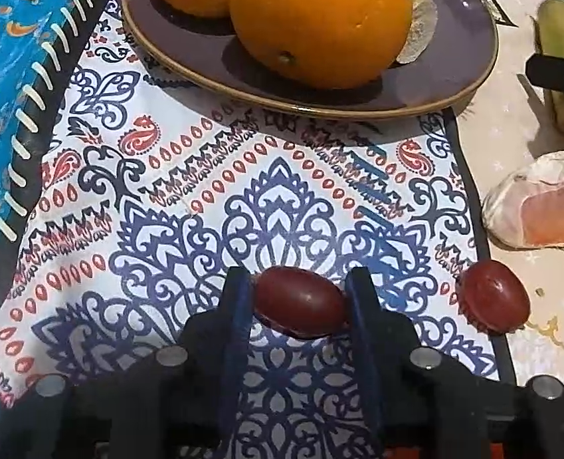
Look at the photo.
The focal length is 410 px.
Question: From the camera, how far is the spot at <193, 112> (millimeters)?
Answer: From where the picture was taken, the spot at <193, 112> is about 150 millimeters away.

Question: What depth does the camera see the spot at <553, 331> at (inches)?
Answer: The estimated depth of the spot at <553, 331> from the camera is 5.1 inches.

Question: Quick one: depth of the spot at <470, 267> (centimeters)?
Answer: From where the picture was taken, the spot at <470, 267> is about 13.1 centimeters away.

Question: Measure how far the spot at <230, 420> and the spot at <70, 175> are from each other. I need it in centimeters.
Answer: The spot at <230, 420> and the spot at <70, 175> sit about 8.9 centimeters from each other.

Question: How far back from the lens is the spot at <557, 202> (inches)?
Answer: From the lens, the spot at <557, 202> is about 5.6 inches away.

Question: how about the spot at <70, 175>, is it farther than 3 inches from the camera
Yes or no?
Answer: yes

